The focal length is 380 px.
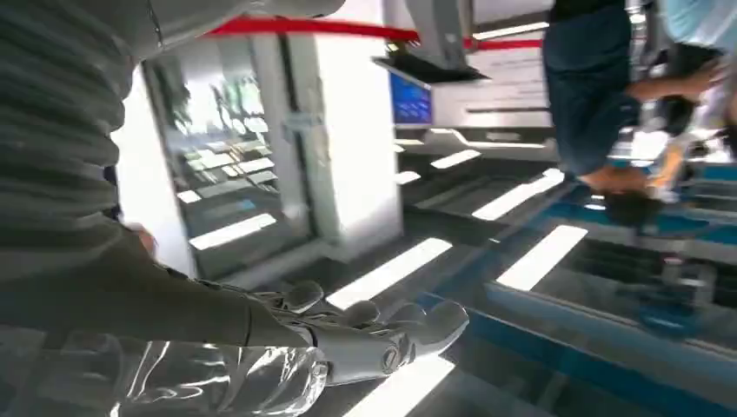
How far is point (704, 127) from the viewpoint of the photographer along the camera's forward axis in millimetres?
1591

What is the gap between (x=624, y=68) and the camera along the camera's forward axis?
4.783 ft

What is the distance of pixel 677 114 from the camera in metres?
1.614

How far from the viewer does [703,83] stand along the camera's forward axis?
149.9 centimetres

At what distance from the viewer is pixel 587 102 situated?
5.094ft

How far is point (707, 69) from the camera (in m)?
1.533

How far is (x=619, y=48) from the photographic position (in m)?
1.434

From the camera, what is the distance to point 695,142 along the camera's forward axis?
64.95 inches
